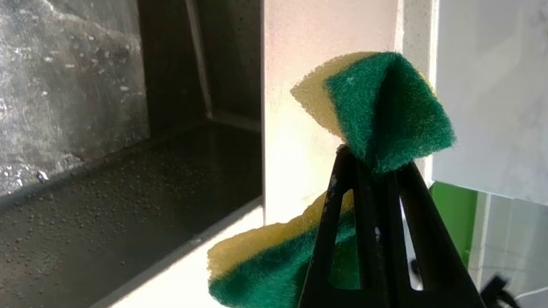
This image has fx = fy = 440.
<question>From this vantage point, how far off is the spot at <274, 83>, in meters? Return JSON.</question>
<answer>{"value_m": 0.405}</answer>
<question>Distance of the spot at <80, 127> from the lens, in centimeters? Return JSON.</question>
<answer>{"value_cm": 50.4}</answer>
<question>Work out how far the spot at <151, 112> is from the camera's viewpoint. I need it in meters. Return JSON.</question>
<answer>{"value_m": 0.561}</answer>
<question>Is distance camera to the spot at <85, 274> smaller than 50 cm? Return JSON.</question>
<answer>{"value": true}</answer>
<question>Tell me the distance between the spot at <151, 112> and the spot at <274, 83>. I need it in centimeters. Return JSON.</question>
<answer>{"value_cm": 21.6}</answer>
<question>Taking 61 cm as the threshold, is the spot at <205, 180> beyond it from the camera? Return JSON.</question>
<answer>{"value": false}</answer>
